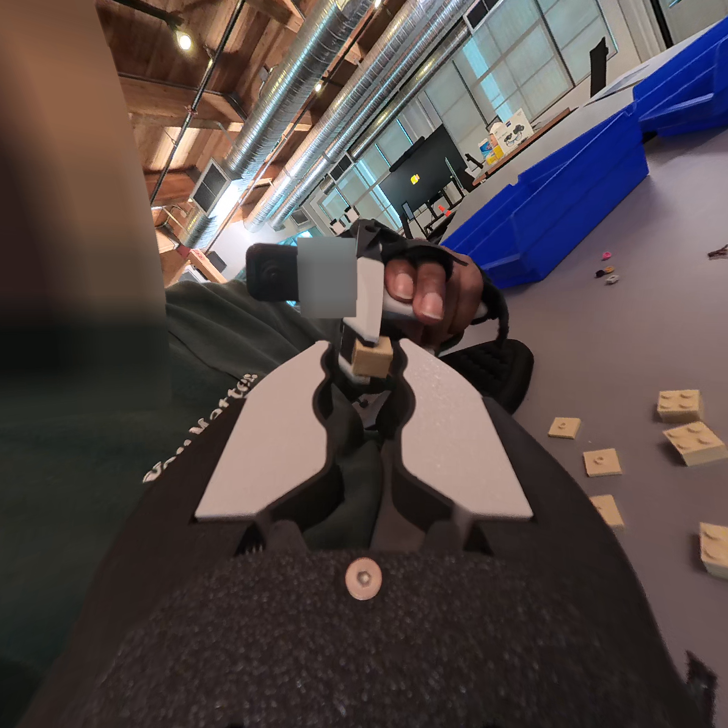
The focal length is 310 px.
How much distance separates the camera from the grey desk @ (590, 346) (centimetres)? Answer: Approximately 26.2 centimetres
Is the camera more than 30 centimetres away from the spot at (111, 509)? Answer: No
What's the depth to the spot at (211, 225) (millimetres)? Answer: Approximately 4276 millimetres
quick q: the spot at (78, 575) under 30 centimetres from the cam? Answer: Yes
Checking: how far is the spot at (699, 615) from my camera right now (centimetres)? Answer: Approximately 11.5 centimetres
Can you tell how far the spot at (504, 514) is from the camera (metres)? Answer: Approximately 0.063 metres
